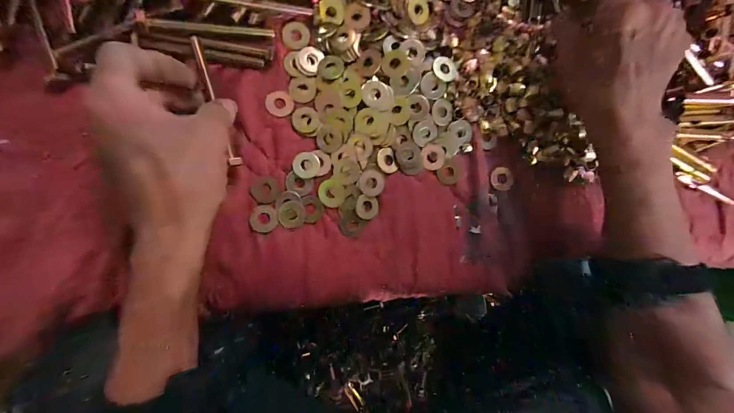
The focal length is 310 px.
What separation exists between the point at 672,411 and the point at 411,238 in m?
0.254

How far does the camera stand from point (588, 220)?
29.7 centimetres

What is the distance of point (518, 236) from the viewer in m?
0.347

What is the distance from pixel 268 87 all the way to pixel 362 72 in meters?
0.088

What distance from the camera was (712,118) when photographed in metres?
0.361

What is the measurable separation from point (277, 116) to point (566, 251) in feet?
1.037

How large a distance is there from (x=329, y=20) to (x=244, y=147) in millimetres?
144

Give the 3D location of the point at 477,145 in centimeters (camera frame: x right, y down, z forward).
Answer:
(11.1, -6.1, 31.0)

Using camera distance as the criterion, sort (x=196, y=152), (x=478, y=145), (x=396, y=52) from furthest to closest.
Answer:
(x=478, y=145)
(x=396, y=52)
(x=196, y=152)

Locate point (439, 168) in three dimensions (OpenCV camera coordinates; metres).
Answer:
(0.072, -0.037, 0.305)

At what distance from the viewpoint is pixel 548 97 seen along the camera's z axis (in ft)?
1.004

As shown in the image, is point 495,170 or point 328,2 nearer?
point 328,2

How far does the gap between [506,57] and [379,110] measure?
0.445 ft

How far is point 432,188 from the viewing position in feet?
0.996

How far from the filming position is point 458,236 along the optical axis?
12.04 inches

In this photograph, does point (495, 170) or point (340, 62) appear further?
point (495, 170)

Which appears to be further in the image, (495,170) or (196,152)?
(495,170)

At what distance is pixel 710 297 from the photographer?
0.773ft

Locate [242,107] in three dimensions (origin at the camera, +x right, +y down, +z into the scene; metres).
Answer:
(-0.110, -0.088, 0.272)

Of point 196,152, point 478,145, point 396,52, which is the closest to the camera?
point 196,152

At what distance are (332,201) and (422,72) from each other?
0.482 feet

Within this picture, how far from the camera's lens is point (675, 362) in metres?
0.252

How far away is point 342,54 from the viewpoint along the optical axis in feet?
0.954
